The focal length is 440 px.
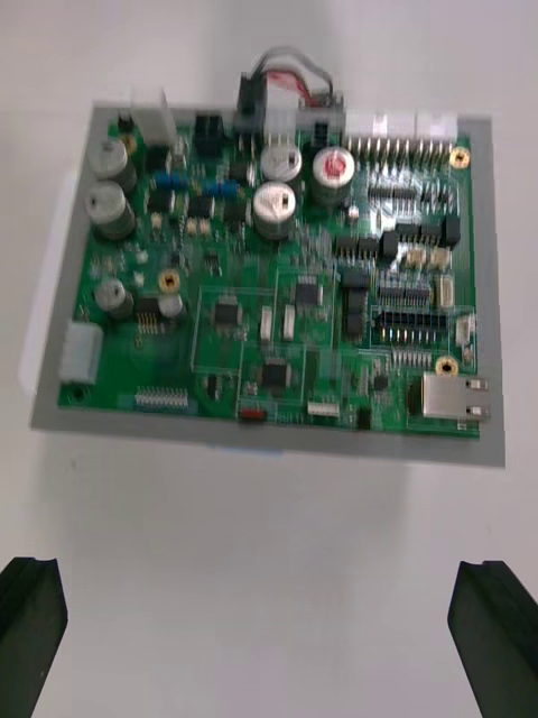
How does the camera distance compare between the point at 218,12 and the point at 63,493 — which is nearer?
the point at 63,493

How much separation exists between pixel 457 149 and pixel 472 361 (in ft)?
0.323

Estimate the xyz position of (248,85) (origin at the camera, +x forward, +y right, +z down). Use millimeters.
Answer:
(197, -7, -123)

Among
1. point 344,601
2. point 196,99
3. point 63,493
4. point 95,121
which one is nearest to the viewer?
point 95,121

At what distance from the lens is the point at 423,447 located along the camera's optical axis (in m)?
0.172

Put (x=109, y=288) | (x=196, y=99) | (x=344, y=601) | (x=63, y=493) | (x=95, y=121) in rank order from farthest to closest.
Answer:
(x=196, y=99) → (x=63, y=493) → (x=344, y=601) → (x=95, y=121) → (x=109, y=288)

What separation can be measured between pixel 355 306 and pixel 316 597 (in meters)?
0.212

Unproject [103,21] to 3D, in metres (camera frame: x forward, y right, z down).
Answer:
(0.417, -0.152, -0.324)

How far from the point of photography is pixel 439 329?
7.00 inches

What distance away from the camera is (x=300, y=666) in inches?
11.17

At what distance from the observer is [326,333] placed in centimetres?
18.3

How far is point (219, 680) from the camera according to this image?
284mm

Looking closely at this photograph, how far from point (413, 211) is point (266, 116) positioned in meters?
0.078

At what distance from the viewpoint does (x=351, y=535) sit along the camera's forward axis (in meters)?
0.300

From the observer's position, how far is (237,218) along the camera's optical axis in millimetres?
195

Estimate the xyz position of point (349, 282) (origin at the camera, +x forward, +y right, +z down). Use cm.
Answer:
(18.1, 3.5, -3.2)

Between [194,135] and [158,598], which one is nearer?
[194,135]

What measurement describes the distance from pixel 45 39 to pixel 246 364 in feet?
1.418

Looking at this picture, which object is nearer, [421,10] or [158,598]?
[158,598]

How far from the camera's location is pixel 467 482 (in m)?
0.304

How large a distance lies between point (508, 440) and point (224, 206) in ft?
0.829

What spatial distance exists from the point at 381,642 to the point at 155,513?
6.80 inches

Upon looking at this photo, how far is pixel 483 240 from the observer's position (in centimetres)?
18.7
